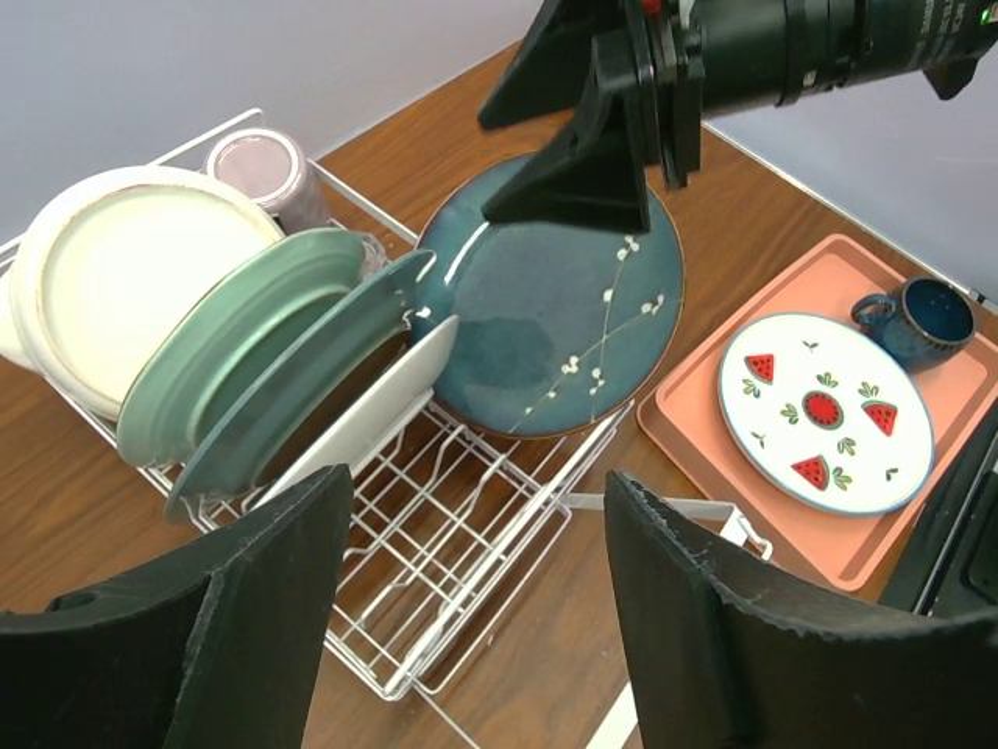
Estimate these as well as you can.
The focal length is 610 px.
distance from fingertips to the patterned plate near (x=566, y=311) (centimeters) = 31
jaw tip to the teal plate near (x=254, y=312) distance (centimeters) = 22
